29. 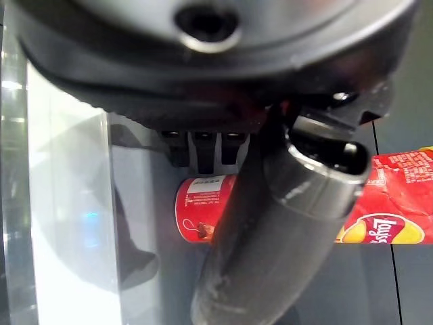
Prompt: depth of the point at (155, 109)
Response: 69 mm

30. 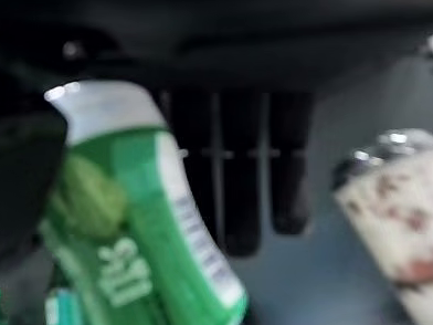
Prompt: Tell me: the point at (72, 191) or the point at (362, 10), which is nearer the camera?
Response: The point at (72, 191)

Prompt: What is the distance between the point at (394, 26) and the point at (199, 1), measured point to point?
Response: 85 mm

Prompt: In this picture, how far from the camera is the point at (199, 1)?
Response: 107 mm

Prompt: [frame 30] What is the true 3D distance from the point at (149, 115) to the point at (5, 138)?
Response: 28 mm

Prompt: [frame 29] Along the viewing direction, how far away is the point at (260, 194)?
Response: 78 mm

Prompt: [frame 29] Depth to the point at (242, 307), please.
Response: 92 mm

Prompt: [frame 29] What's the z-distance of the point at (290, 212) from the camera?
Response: 72 mm

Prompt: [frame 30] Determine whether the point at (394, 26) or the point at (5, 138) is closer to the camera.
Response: The point at (5, 138)

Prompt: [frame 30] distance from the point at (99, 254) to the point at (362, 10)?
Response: 123 mm

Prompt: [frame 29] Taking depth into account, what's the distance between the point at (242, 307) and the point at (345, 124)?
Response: 86 mm

